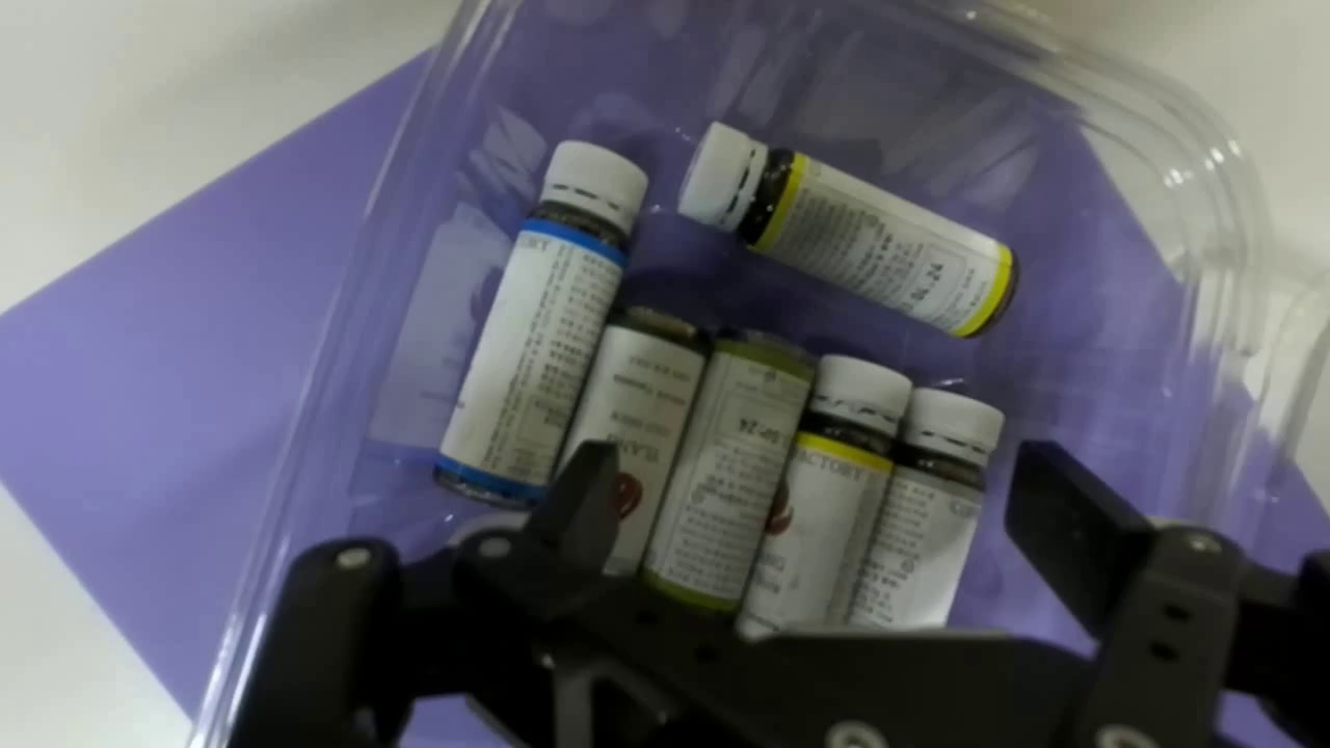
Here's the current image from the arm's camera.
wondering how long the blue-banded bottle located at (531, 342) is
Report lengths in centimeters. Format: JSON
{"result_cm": 7.8}

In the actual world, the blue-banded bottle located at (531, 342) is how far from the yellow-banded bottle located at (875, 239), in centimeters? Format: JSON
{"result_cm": 7.9}

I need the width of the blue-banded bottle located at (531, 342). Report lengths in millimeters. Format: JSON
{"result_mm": 23}

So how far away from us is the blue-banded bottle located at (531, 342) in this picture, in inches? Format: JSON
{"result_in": 6.2}

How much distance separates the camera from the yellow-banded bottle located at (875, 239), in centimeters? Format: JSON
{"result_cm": 17.1}

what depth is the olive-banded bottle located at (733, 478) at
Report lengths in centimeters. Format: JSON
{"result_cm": 15.9}

